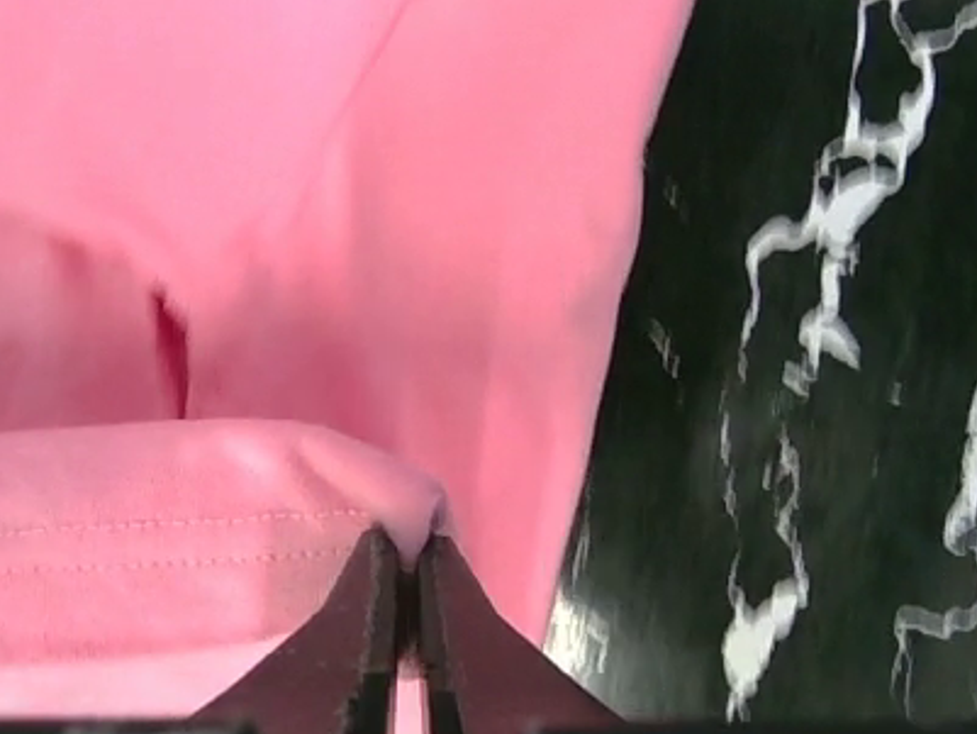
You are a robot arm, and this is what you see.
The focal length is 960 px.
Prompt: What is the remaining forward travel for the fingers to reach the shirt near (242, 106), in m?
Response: 0.100

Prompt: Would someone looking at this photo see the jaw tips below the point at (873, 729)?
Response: no

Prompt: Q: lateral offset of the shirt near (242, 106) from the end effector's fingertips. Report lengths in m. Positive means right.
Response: -0.035

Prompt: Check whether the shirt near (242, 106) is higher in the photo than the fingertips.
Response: yes

